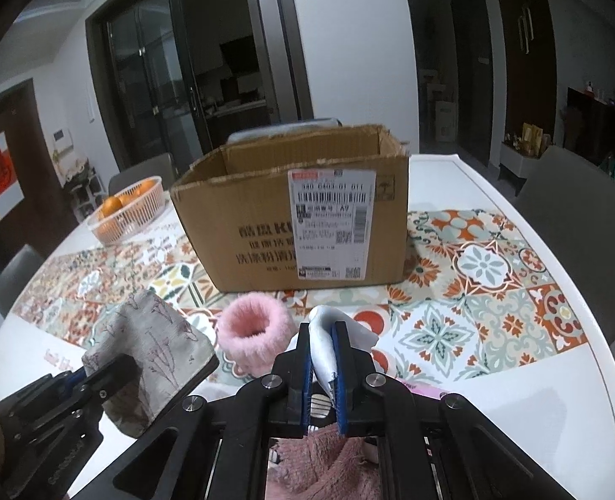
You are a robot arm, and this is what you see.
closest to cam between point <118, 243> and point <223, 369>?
point <223, 369>
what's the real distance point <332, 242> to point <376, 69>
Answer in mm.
1297
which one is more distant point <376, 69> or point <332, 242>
point <376, 69>
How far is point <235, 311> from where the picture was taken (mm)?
229
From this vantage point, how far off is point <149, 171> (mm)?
773
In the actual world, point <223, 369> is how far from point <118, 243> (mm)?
508
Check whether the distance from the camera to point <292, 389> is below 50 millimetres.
no
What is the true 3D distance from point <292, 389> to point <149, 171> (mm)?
953
